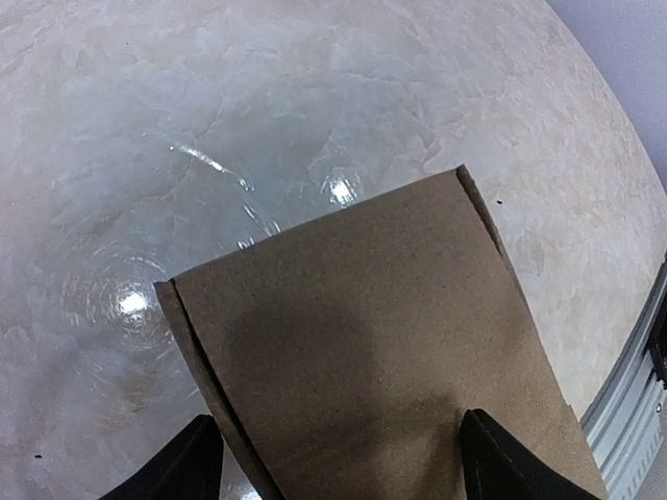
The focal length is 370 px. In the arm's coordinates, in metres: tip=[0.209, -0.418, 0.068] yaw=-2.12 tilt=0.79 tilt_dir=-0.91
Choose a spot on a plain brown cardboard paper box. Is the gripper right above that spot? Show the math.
Plain brown cardboard paper box: at (341, 341)
Where the gripper would land: (339, 432)
Offset right in the image ~ -0.002 m
Offset up in the image ~ 0.026 m
Image right, in the arm's axes = (cos(yaw), sin(yaw)) = (cos(-2.12), sin(-2.12)) = (-0.522, -0.853)
Image up, in the arm's axes = (-sin(yaw), cos(yaw)) = (0.853, -0.522)
Move = offset right * image right + offset up * image up = -0.002 * (-0.522, -0.853) + 0.026 * (0.853, -0.522) = (0.023, -0.012) m
Goal = tip + move = (0.209, -0.418) + (0.023, -0.012) = (0.232, -0.430) m
Distance to move = sqrt(0.023**2 + (-0.012)**2) = 0.026 m
Lined up (within 0.02 m)? 0.026 >= 0.02, so no
